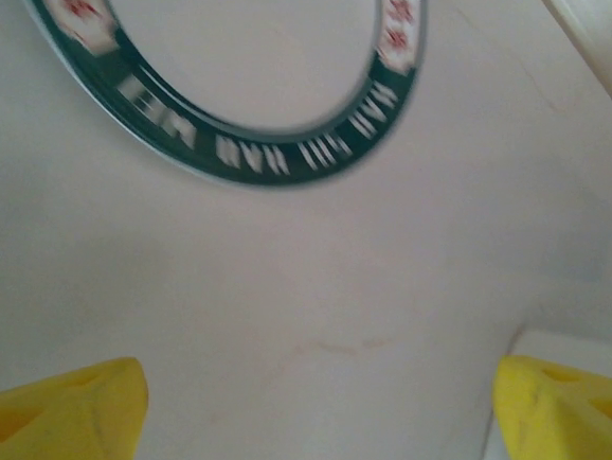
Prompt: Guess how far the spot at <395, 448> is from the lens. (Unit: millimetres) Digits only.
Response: 254

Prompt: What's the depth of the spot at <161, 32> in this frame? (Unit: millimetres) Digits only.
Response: 150

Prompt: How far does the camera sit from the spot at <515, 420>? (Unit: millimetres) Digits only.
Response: 85

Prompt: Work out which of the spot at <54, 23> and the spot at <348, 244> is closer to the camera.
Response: spot at <54, 23>

